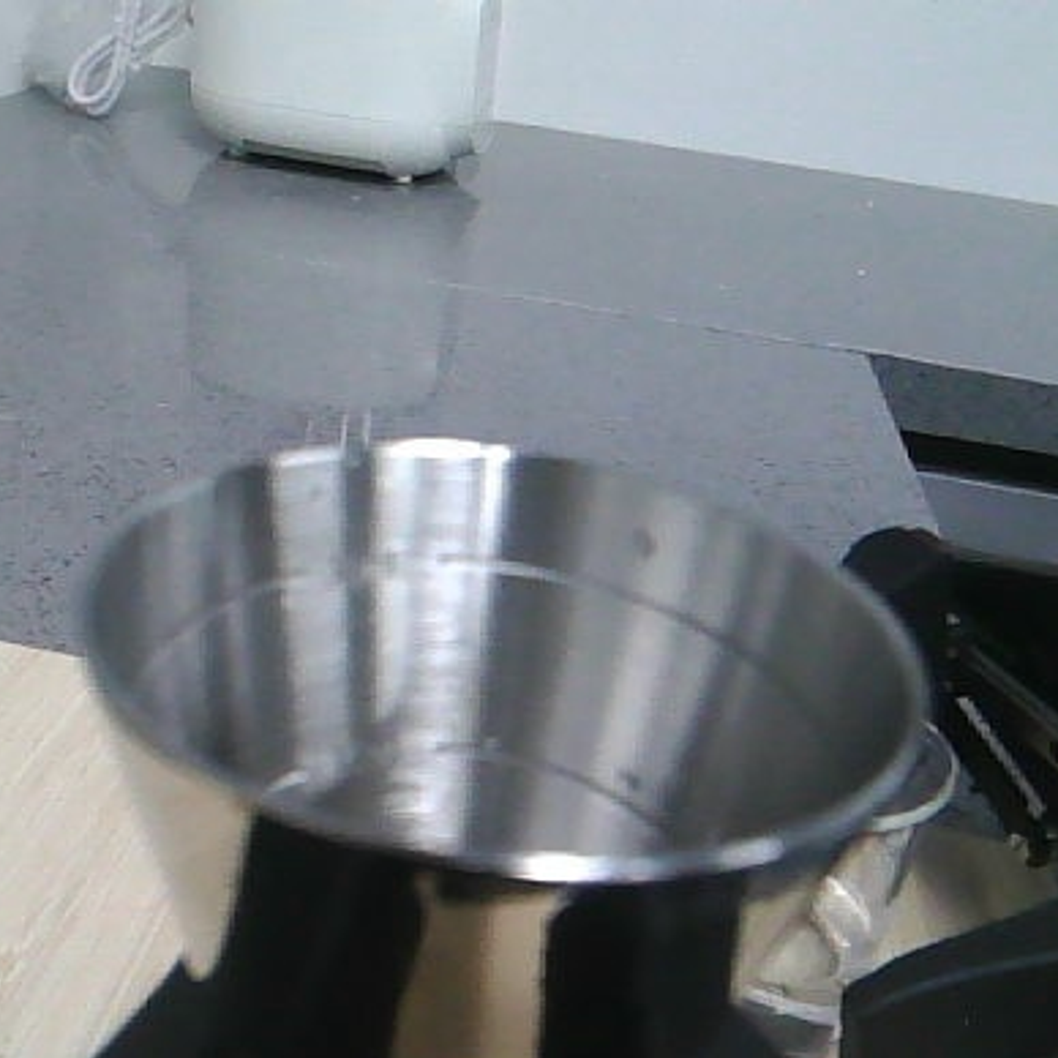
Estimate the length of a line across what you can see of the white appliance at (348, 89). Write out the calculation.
Actual size ~ 21.1 cm
Edges: (192, 89), (492, 89)
Size in the image = 492 - 192 = 300 px
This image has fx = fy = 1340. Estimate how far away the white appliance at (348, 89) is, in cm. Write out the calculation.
Depth = focal length * actual size / size in the image = 1340 * 21.1 / 300 = 94.2 cm
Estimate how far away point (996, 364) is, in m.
0.734
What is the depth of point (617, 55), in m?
1.188
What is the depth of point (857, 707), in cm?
9.2
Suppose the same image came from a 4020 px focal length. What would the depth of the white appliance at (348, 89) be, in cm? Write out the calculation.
Depth = focal length * actual size / size in the image = 4020 * 21.1 / 300 = 282.7 cm
